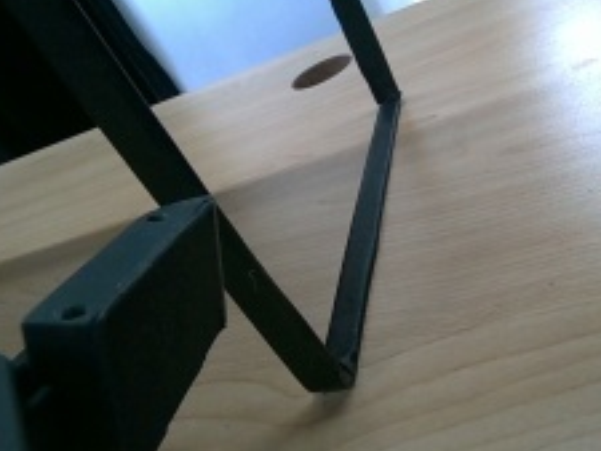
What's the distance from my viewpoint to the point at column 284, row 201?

0.296 metres

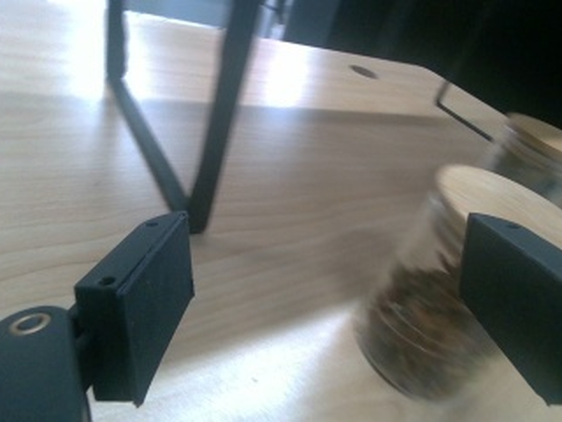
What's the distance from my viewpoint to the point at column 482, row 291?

0.091 metres

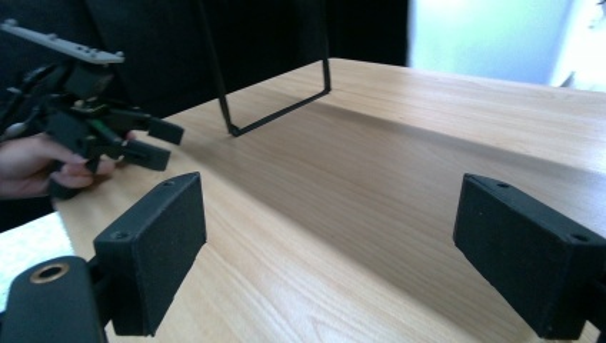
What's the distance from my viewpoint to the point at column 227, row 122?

0.416 metres

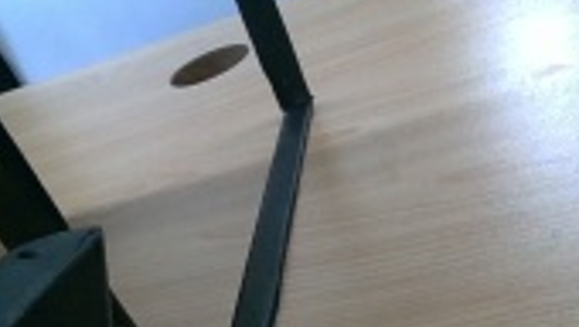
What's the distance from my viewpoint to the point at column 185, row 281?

0.248 metres

